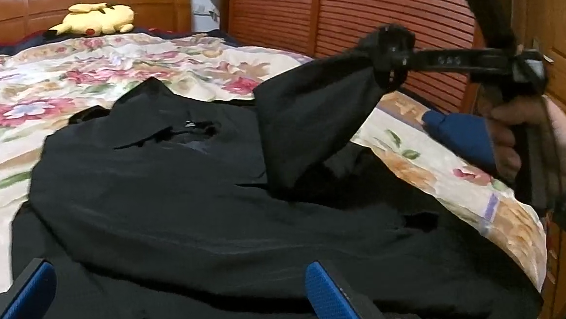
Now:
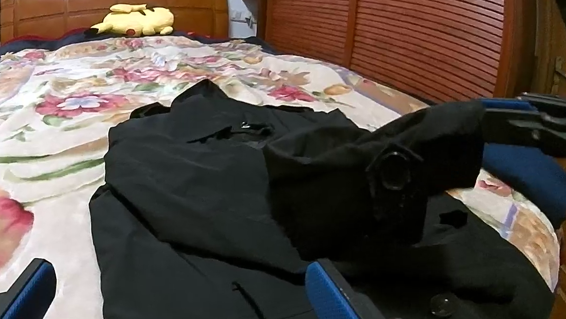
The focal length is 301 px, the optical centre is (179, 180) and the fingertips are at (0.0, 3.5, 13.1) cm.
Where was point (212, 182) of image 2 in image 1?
[132, 192]
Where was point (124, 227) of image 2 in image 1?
[36, 248]
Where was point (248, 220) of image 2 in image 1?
[167, 233]
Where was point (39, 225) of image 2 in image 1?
out of view
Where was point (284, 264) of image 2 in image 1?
[207, 283]
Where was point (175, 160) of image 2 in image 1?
[91, 172]
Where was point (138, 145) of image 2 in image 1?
[56, 158]
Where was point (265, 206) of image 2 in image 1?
[189, 217]
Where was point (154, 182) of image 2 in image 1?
[69, 196]
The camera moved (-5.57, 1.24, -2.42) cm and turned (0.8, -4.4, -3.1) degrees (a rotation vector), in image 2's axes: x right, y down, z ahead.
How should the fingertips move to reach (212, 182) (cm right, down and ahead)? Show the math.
In image 1: (132, 192)
Lens distortion: small
Corrected for the turn = (132, 192) rotated by (-0.8, 4.4, 3.1) degrees = (155, 194)
Parallax in x = 155 − 212 = -57 px
Pixels from centre = 155 − 179 = -24 px
Depth = (focal length × move right − pixels from centre × move ahead) ÷ parallax = (301 × (-5.57) − (-24) × (-2.42)) ÷ (-57) = (-1676.57 − 58.08) ÷ (-57) = -1734.65 ÷ (-57) = 30.4 cm
Right of the camera = (x − centre x) × depth ÷ focal length = (212 − 179) × 30.4 ÷ 301 = 3.3 cm
Down from the camera = (y − centre y) × depth ÷ focal length = (182 − 180) × 30.4 ÷ 301 = 0.2 cm
Offset = (right, down, depth) − fingertips = (3.3, 0.2, 30.4) − (0.0, 3.5, 13.1) = (3.3, -3.3, 17.3) cm
Would the fingertips close on that exact spot? no
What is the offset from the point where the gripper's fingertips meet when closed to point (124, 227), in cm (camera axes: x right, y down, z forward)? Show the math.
In image 1: (36, 248)
Lens distortion: too large to triangulate
Depth by eye ≈ 26.1 cm
Right of the camera ≈ -5.0 cm
Down from the camera ≈ 4.2 cm
Offset = (right, down, depth) − fingertips = (-5.0, 4.2, 26.1) − (0.0, 3.5, 13.1) = (-5.0, 0.7, 13.0) cm
Would the fingertips close on that exact spot? no
